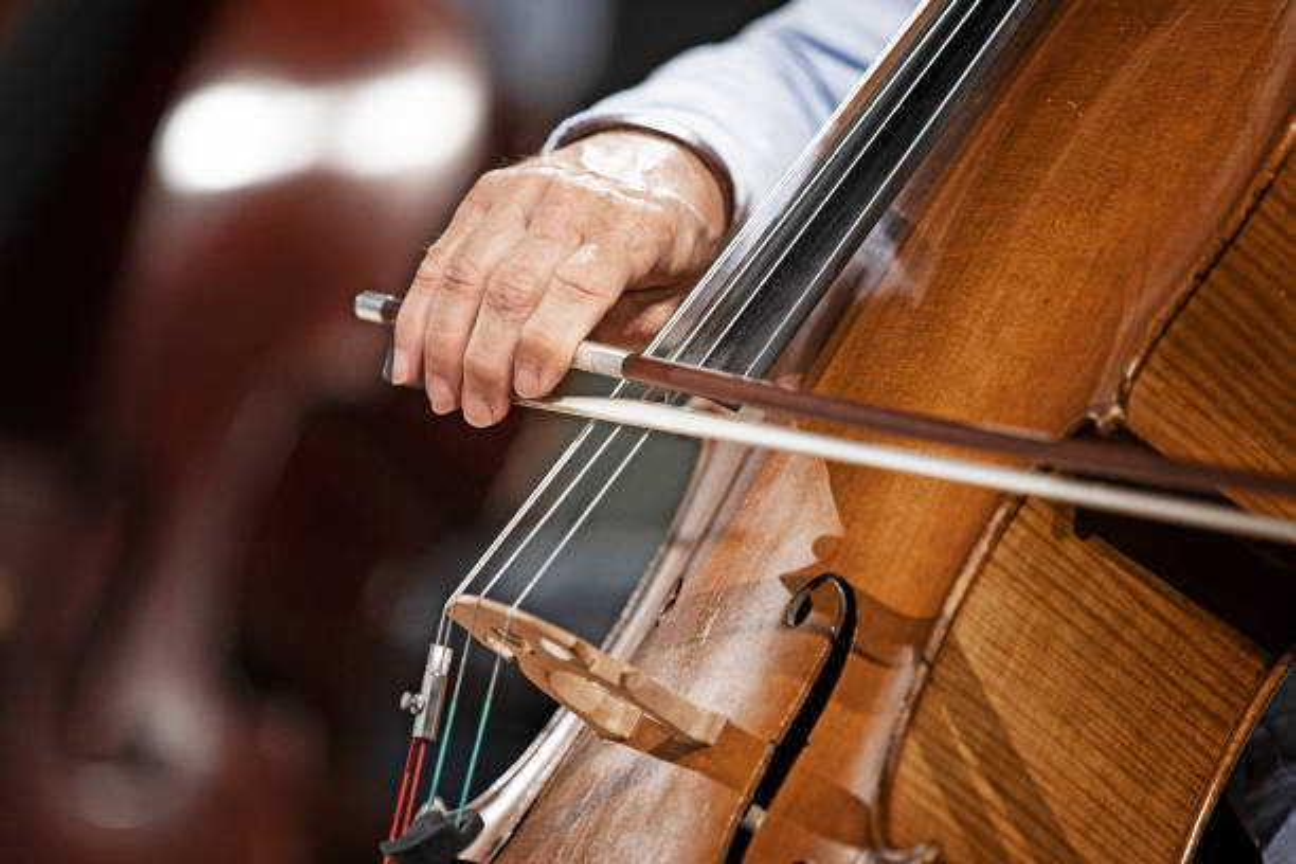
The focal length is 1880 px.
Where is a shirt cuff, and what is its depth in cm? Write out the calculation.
Position in the image: (657, 130)
Edge pixels: (570, 117), (731, 172)
Size in the image = sqrt((731 - 570)^2 + (172 - 117)^2) = 170 px
True size: about 8.5 cm
Depth = focal length * true size / size in the image = 1880 * 8.5 / 170 = 94.0 cm
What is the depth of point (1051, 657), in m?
0.68
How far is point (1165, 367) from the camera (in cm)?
66.8
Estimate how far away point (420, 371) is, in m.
0.78
